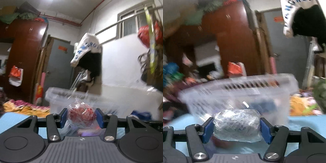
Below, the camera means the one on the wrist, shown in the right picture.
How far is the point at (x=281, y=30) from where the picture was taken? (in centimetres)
239.2
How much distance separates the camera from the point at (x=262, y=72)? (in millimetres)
2569
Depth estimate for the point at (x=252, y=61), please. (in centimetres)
239.6
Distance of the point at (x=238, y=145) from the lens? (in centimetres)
25.0
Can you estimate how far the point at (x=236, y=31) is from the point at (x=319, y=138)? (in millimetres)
2569
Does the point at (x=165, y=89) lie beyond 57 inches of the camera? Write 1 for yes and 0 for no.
1
